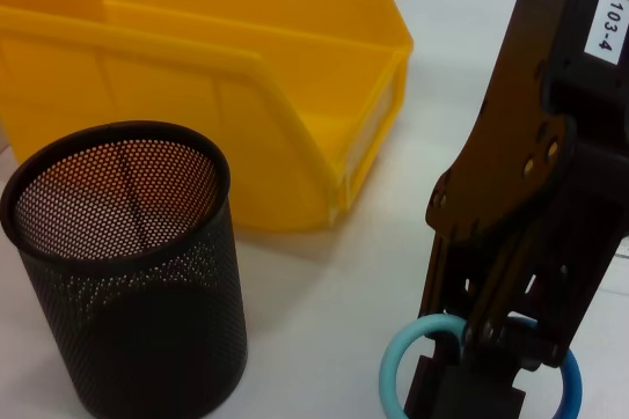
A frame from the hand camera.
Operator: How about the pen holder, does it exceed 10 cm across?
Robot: No.
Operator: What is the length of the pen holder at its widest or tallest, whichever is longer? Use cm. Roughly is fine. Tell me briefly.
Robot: Based on the photo, the length of the pen holder is estimated at 13 cm.
